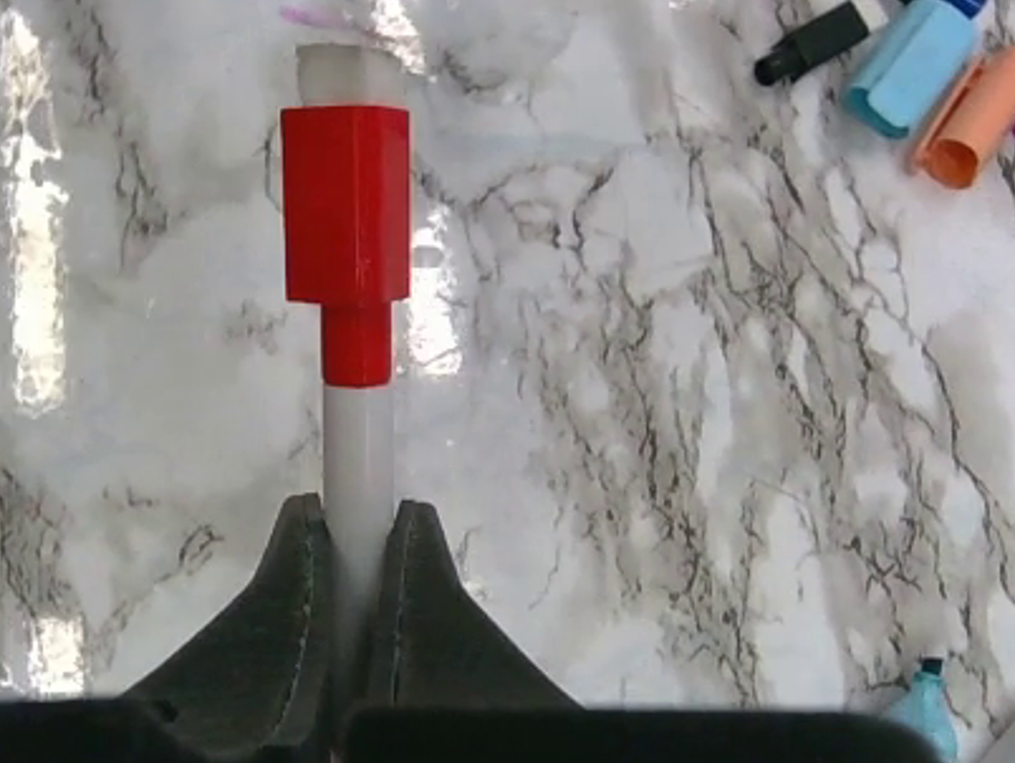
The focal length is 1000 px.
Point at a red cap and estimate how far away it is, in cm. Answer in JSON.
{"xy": [347, 155], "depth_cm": 11.4}
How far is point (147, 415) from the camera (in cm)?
26.9
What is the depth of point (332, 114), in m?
0.114
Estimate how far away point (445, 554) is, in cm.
12.1
